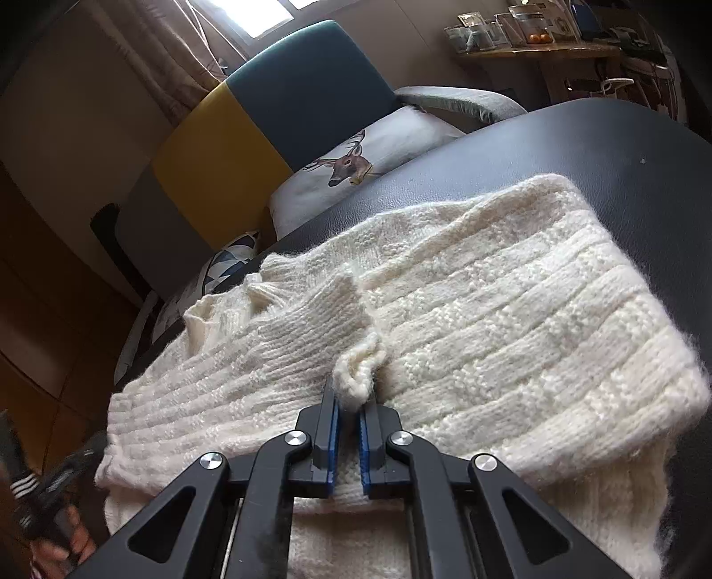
Looking through the camera, the sofa near <302, 89> is about 57.1cm away.
The deer-print cushion near <369, 161> sits deeper in the scene than the sweater near <511, 321>, by 42.1cm.
The scene depth at point <229, 478> is 6.2cm.
A string stretched from the sofa near <302, 89> to the deer-print cushion near <369, 161> would measure 34.7cm.
